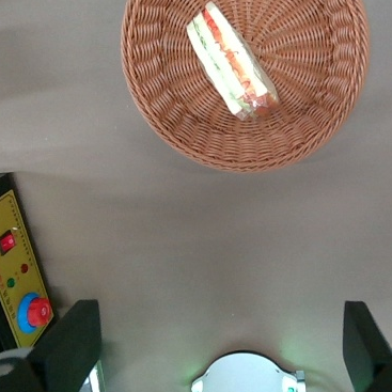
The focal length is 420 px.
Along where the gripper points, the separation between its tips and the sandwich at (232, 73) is 0.311 m.
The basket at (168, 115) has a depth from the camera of 0.542 m.
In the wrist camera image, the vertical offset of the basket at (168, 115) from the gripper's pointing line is 0.065 m up.
